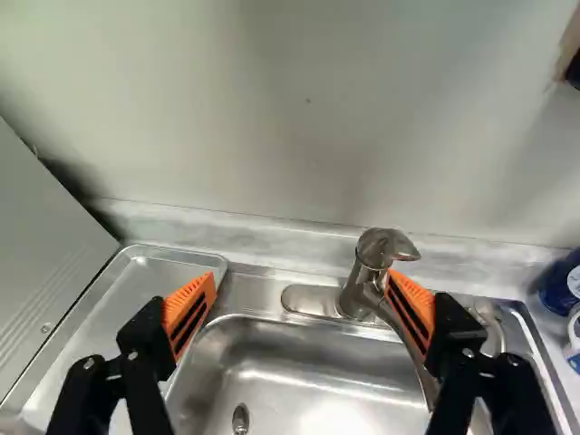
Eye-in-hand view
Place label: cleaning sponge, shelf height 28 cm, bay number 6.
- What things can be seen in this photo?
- A metal sink, a faucet, a metal tray, a wall, two gripper fingers and some partly visible blue items at the right.
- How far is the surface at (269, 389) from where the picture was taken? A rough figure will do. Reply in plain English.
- Relative to the camera, the surface at (269, 389) sits at a depth of 47 centimeters.
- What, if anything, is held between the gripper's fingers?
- Nothing
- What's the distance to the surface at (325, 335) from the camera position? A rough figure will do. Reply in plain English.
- By my estimate, the surface at (325, 335) is 38 centimeters from the camera.
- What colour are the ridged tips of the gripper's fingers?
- Orange
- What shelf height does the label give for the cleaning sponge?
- 28 cm
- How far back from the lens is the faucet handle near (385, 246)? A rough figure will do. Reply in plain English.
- The faucet handle near (385, 246) lies at roughly 24 centimeters from the camera.
